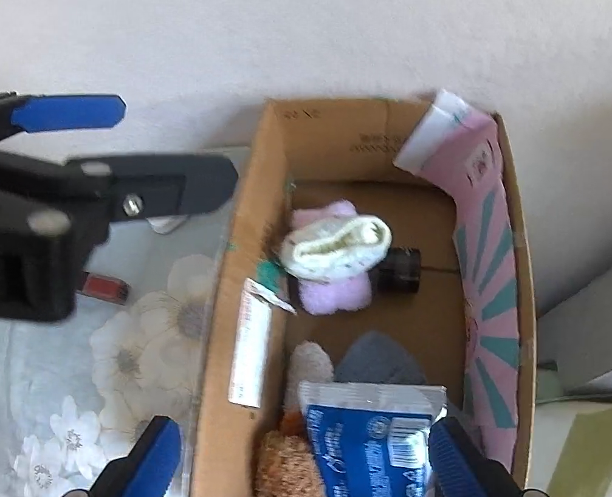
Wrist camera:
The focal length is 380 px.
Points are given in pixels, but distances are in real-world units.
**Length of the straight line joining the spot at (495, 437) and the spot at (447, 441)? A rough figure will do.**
About 102 mm.

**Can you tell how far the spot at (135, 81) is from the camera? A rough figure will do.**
About 264 mm.

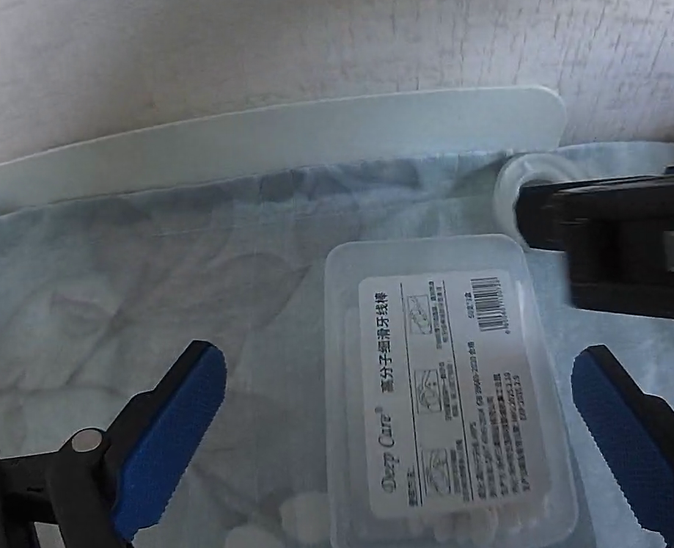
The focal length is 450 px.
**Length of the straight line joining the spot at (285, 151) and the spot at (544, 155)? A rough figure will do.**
About 104 mm.

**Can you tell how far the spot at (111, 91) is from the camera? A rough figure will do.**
About 139 mm.

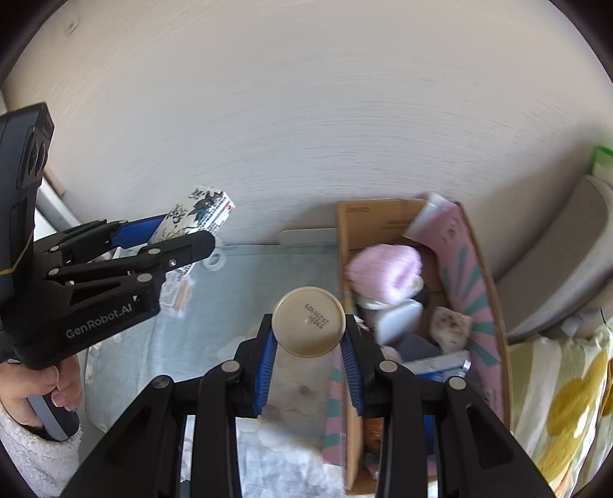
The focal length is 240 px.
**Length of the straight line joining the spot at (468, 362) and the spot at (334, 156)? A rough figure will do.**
About 252 mm.

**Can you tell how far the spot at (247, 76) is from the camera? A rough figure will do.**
About 171 mm.

